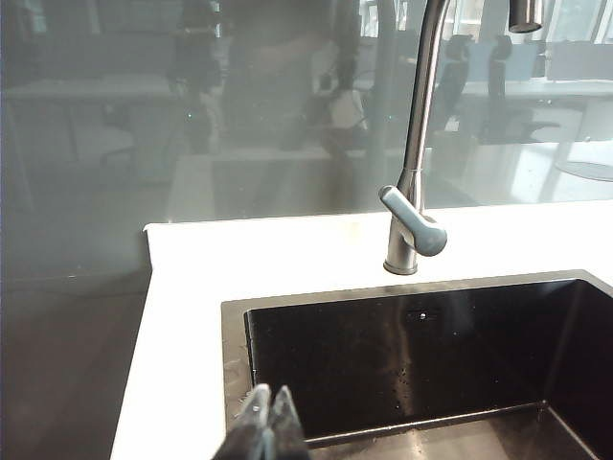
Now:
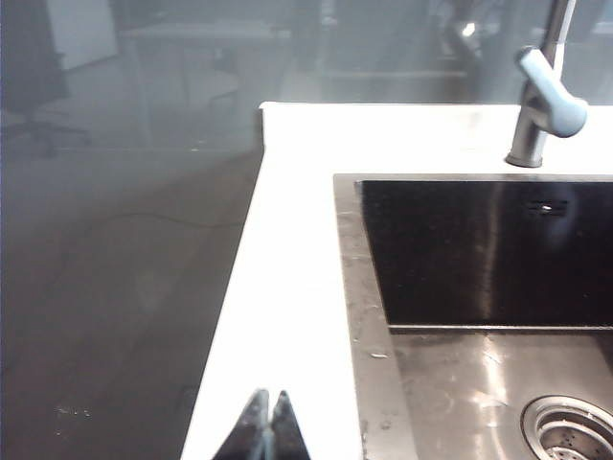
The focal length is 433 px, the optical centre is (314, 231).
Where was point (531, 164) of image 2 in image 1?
[406, 271]
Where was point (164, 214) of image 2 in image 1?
[41, 344]
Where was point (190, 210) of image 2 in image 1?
[71, 337]
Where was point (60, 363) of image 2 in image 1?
out of view
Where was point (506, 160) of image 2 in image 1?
[384, 266]
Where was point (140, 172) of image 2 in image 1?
[11, 305]
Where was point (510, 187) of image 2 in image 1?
[388, 301]
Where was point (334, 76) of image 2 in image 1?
[219, 195]
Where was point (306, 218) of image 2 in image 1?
[191, 372]
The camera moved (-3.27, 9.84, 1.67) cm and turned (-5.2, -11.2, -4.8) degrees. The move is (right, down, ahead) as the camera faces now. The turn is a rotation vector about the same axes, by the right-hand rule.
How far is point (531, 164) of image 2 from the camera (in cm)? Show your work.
Same point in image 1: (406, 271)
Lens distortion: small
With the camera's turn undone = (406, 271) rotated by (5.2, 11.2, 4.8) degrees = (496, 244)
Parallax in y = 244 - 164 = 80 px
Pixels from centre = 244 - 231 = 13 px
Depth = (focal length * move down - pixels from centre * move ahead) / parallax = (433 * 9.84 - 13 * 1.67) / 80 = (4260.72 - 21.71) / 80 = 4239.01 / 80 = 53.0 cm
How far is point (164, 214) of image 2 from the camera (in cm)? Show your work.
Same point in image 1: (41, 344)
Lens distortion: small
With the camera's turn undone = (41, 344) rotated by (5.2, 11.2, 4.8) degrees = (145, 277)
Parallax in y = 277 - 214 = 63 px
Pixels from centre = 277 - 231 = 46 px
Depth = (focal length * move down - pixels from centre * move ahead) / parallax = (433 * 9.84 - 46 * 1.67) / 63 = (4260.72 - 76.82) / 63 = 4183.9 / 63 = 66.4 cm
